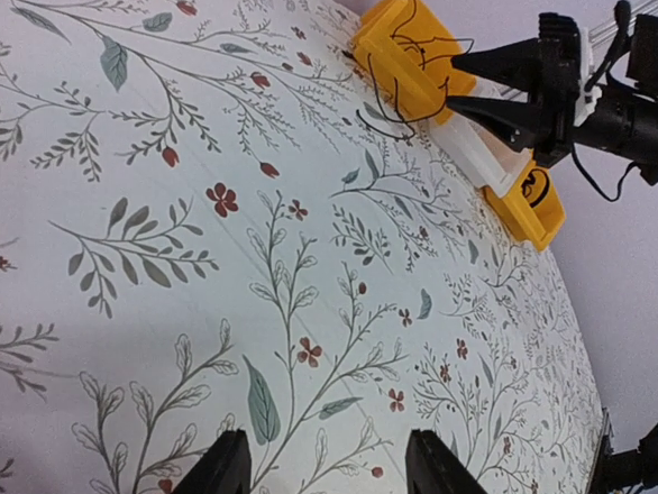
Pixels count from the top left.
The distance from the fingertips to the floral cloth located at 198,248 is 9.4 centimeters.
